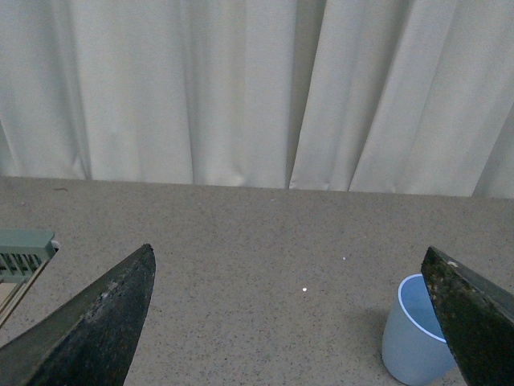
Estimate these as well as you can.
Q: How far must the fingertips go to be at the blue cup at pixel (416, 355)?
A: 28.5 centimetres
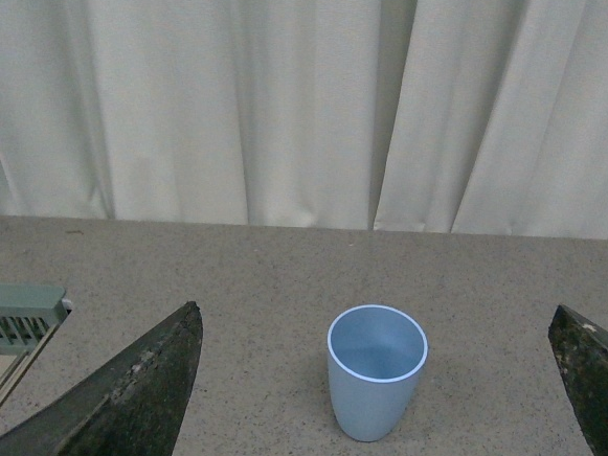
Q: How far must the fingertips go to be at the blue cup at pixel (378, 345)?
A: 28.9 centimetres
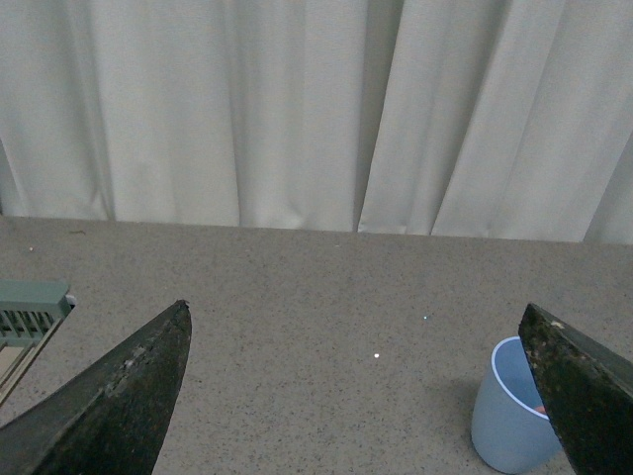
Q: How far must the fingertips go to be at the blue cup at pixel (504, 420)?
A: 27.6 centimetres
